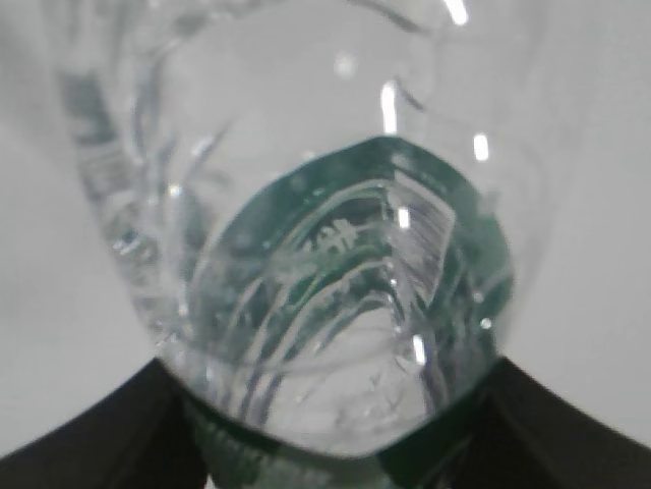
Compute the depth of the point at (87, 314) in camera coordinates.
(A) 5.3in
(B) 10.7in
B
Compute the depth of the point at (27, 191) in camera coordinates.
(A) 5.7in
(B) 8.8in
B
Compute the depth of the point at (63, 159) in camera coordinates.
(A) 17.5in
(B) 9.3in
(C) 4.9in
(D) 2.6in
B
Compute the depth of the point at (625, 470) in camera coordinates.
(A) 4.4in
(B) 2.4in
B
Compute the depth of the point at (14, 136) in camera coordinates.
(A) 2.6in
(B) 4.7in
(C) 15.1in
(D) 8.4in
D
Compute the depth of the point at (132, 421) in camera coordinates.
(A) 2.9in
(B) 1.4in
A
